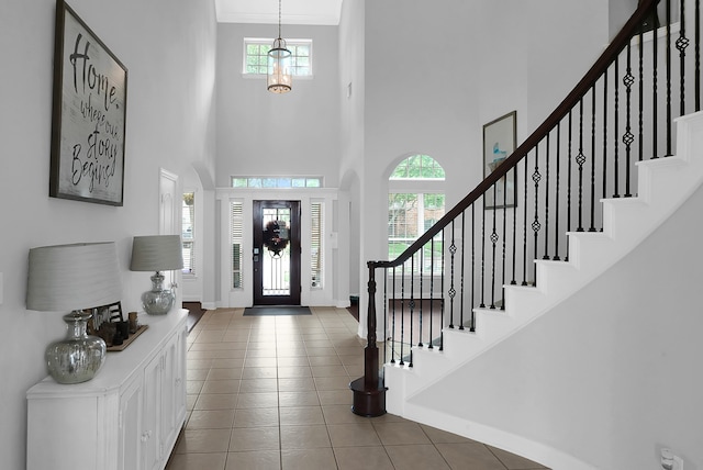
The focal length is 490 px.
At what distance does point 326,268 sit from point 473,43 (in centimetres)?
482

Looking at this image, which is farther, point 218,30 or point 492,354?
point 218,30

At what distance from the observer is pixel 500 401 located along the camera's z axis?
132 inches

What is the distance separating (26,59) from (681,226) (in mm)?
3125

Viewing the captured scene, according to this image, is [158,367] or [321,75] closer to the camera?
[158,367]

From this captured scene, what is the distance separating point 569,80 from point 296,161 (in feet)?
18.9

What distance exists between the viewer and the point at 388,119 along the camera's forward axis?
6.44 meters

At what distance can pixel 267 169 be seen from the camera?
9289 mm

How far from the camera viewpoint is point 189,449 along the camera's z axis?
132 inches

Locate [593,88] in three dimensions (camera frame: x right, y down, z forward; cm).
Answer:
(143, -86, 289)

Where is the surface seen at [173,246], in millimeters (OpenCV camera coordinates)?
(-1377, 89, 3785)

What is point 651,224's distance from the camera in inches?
100

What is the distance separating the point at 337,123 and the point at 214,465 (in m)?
7.19

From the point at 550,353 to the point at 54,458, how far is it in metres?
2.69

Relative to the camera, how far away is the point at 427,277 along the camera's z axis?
33.4 feet

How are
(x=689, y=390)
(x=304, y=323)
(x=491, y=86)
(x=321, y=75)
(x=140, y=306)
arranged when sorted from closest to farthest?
(x=689, y=390) → (x=140, y=306) → (x=491, y=86) → (x=304, y=323) → (x=321, y=75)

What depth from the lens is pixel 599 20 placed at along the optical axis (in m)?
4.34

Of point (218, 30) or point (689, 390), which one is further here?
point (218, 30)

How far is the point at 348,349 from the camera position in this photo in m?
6.11

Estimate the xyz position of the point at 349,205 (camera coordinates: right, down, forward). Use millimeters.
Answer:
(-32, -562, 9477)

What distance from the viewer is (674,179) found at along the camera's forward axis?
2.45 metres

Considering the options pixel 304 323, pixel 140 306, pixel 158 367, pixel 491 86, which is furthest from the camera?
pixel 304 323

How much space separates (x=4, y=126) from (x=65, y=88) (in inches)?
22.2
